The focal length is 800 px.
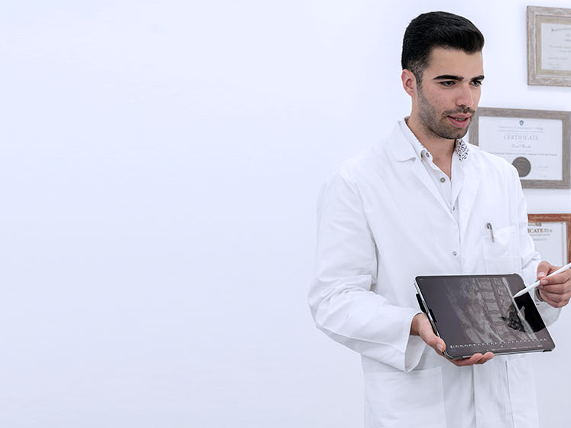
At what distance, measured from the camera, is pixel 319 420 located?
9.24ft

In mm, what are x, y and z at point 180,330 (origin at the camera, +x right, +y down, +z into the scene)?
(-355, 397, 2792)

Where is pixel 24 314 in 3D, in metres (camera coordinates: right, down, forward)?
(-0.85, 0.33, 2.75)

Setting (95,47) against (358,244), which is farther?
(95,47)

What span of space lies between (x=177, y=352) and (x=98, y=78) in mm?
961

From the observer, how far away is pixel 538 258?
2043 millimetres

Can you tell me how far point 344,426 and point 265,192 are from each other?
87 centimetres

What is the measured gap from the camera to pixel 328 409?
9.24 feet

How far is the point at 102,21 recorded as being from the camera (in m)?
2.79

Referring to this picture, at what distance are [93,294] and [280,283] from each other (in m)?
0.62

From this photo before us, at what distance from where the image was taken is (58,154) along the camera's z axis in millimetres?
2759

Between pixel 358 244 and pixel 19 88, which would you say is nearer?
pixel 358 244

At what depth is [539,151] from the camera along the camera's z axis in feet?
9.51

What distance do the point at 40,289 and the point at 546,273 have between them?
1692 mm

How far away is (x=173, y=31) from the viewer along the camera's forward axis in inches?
110

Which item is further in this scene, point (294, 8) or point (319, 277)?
point (294, 8)

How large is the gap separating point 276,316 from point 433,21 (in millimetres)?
1295

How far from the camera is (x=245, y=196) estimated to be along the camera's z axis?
2.81m

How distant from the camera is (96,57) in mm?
2776

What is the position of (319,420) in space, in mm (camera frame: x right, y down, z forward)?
(119, 726, 2815)

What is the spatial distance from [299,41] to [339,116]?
296 millimetres
